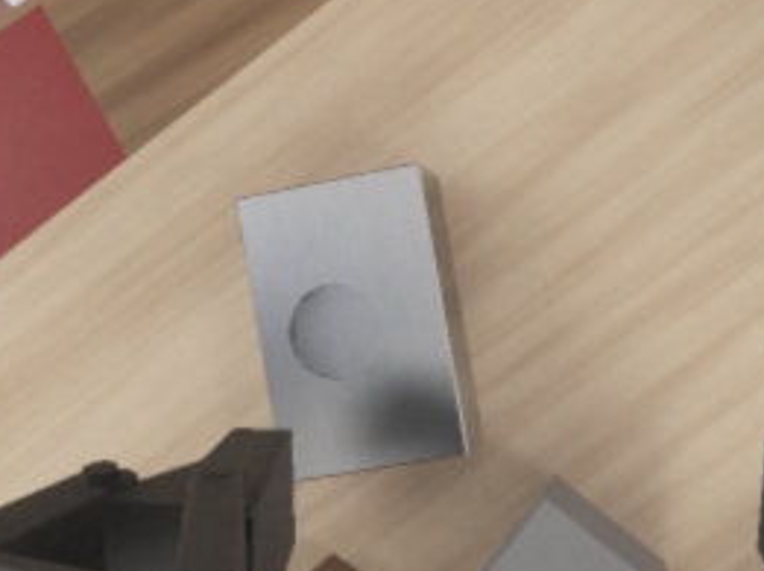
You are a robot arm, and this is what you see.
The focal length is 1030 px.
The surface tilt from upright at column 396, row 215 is 90 degrees.
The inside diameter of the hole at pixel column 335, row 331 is 2.1 cm.
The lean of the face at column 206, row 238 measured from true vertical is 90 degrees.
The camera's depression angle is 77 degrees.
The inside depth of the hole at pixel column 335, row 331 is 0.4 cm.
